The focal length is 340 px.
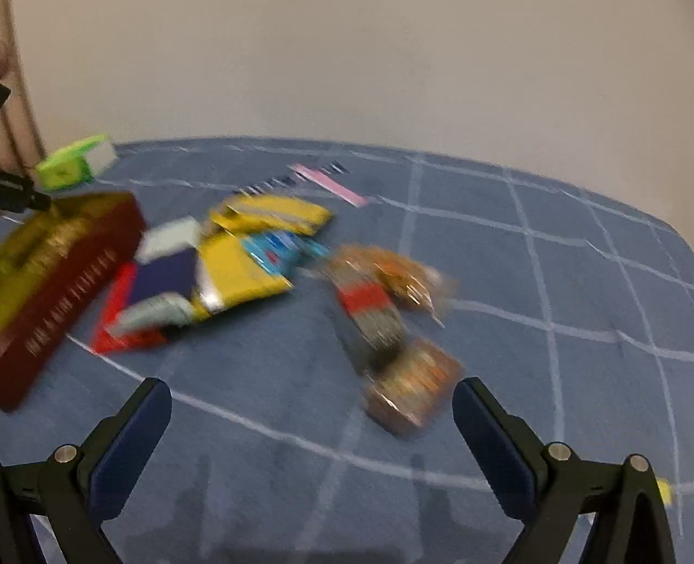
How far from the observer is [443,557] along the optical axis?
0.385 ft

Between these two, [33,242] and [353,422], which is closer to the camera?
[353,422]

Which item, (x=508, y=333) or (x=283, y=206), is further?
(x=283, y=206)

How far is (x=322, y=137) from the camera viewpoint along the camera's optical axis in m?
0.489

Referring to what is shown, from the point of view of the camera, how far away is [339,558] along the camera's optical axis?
0.119 m

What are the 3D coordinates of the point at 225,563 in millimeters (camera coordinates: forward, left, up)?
(112, 54, -136)

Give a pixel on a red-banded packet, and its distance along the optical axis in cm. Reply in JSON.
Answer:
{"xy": [368, 316], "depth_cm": 18.8}

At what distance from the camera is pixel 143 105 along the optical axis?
523mm

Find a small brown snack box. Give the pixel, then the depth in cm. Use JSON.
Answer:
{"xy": [412, 390], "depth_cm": 16.8}

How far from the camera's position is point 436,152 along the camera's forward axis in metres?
0.454

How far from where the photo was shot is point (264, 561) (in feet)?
0.379

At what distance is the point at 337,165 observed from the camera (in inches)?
16.42

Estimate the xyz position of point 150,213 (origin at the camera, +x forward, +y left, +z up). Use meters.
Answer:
(0.344, 0.230, 0.082)

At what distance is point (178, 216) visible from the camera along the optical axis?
334 mm

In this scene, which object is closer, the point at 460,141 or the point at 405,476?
the point at 405,476

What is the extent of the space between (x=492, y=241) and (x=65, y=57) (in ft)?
3.185

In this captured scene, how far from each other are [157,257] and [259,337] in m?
0.105

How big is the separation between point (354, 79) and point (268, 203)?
0.258m

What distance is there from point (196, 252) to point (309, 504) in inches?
7.71
